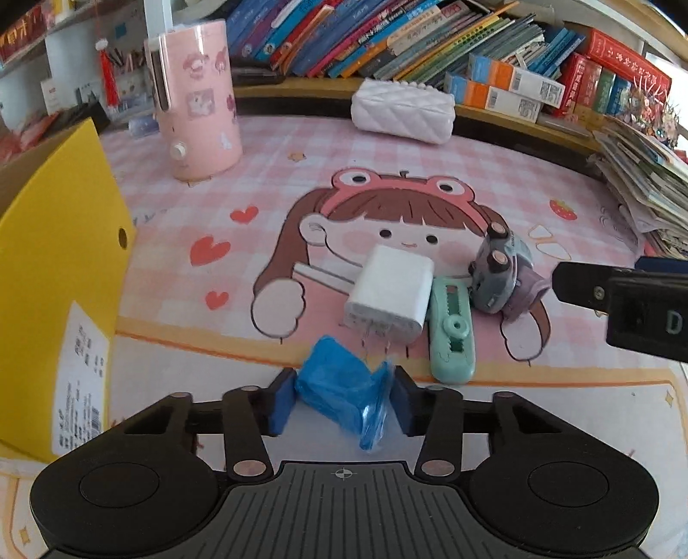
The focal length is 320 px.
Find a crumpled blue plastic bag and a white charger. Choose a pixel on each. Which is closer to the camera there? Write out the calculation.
Crumpled blue plastic bag: at (340, 383), depth ≈ 13.7 cm
White charger: at (391, 297), depth ≈ 17.2 cm
Comparison: 13.7 < 17.2
Closer to the camera: crumpled blue plastic bag
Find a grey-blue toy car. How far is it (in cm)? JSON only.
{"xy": [499, 267], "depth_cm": 17.0}
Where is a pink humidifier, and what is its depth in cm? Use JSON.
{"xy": [198, 99], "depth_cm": 22.9}
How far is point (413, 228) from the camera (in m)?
0.25
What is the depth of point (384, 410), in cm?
13.4
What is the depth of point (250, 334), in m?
0.18
